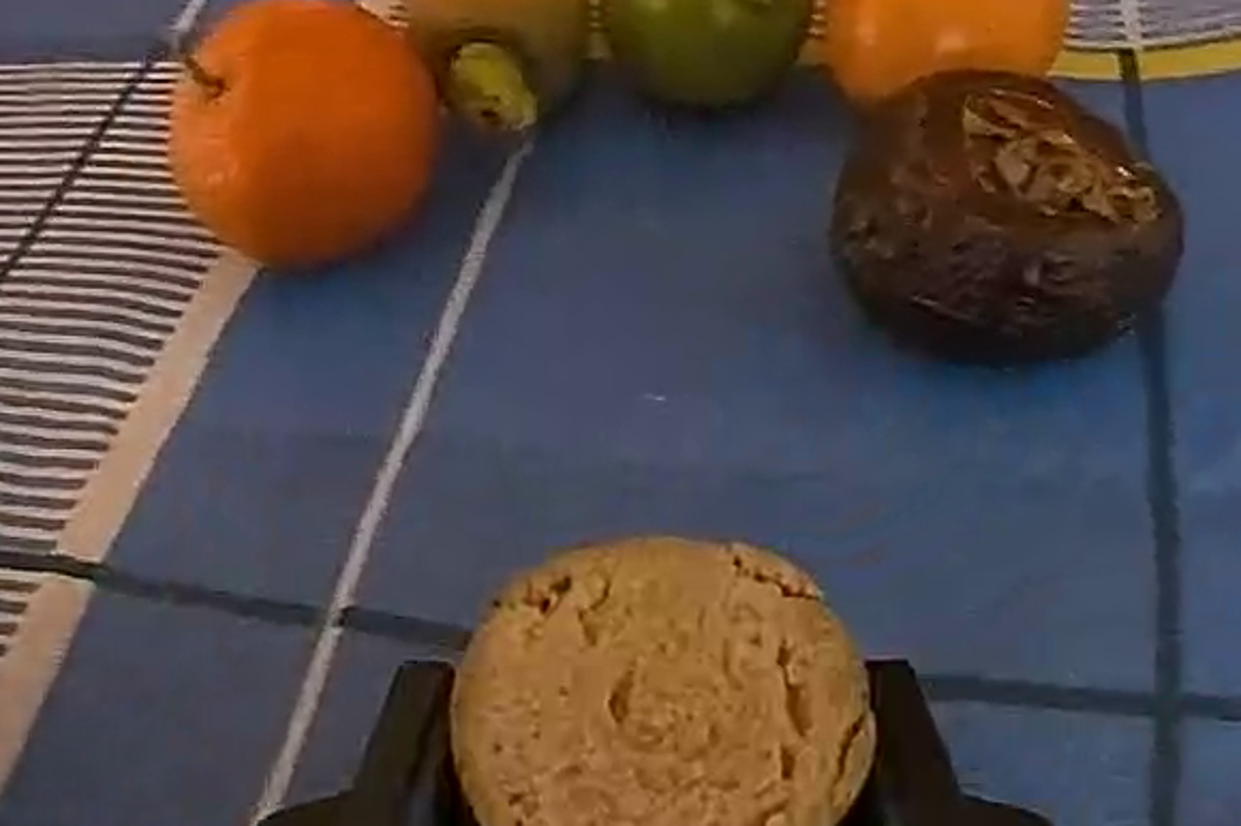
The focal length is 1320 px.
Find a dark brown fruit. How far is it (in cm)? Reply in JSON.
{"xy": [993, 217], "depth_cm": 14.9}
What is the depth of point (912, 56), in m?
0.173
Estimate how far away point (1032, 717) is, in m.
0.127
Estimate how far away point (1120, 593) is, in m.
0.135
